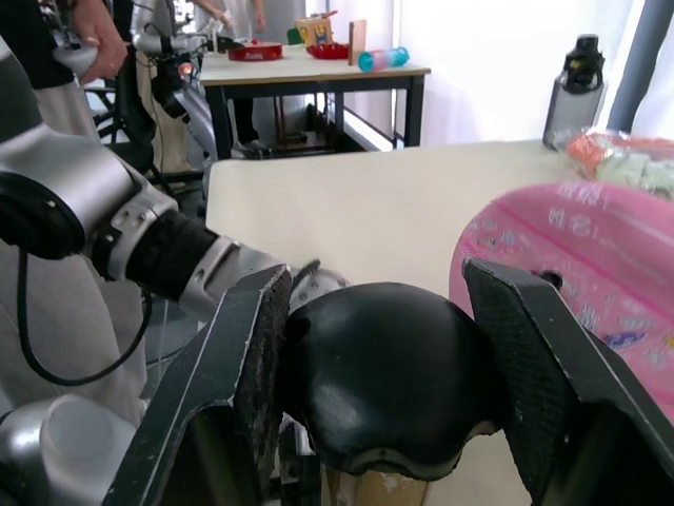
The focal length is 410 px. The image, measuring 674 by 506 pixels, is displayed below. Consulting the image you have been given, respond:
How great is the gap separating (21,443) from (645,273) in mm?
458

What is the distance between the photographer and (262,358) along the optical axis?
71 millimetres

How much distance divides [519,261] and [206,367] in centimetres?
26.0

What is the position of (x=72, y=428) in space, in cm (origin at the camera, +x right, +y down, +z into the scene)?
(-23.4, 15.6, 35.4)

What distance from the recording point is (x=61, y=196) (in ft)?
0.79

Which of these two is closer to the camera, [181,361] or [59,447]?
[181,361]

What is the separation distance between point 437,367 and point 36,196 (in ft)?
0.85

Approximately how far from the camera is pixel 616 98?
873mm

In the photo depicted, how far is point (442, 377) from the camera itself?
0.07 m

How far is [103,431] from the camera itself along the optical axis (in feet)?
1.23

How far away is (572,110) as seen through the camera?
0.74 m

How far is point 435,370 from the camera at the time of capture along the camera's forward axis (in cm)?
7.1

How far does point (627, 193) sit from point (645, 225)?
0.03 metres

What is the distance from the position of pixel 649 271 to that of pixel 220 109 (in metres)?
1.37

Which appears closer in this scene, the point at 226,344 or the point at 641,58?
the point at 226,344

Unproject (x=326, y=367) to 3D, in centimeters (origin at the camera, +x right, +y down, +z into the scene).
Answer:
(-0.2, 2.1, 7.4)

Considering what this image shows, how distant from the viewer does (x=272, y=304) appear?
0.08m

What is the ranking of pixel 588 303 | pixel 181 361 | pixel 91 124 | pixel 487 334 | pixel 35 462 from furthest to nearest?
1. pixel 91 124
2. pixel 35 462
3. pixel 588 303
4. pixel 487 334
5. pixel 181 361

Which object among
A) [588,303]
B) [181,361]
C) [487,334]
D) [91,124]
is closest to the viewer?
[181,361]

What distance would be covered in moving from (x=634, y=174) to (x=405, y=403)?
64.9 centimetres

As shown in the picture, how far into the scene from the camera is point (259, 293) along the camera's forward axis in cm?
7.6

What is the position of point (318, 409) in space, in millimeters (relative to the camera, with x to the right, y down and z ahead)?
(-4, 27, 70)

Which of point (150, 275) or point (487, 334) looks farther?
point (150, 275)
